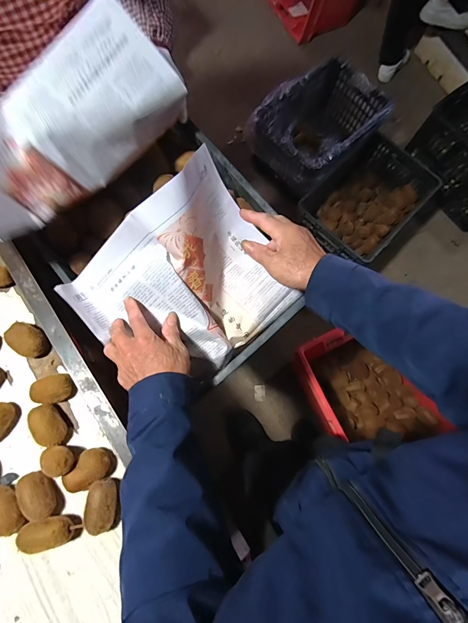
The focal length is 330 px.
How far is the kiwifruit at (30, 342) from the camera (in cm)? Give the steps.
Opposite edges: (3, 339), (48, 339)
Physical size: about 7.7 cm
Size in pixels = 48 - 3 = 45 px
Distance = focal length * physical size / size in pixels = 330 * 7.7 / 45 = 56.5 cm
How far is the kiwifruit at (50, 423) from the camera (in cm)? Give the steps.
Opposite edges: (48, 404), (48, 447)
Physical size: about 6.9 cm
Size in pixels = 447 - 404 = 43 px
Distance = focal length * physical size / size in pixels = 330 * 6.9 / 43 = 53.0 cm
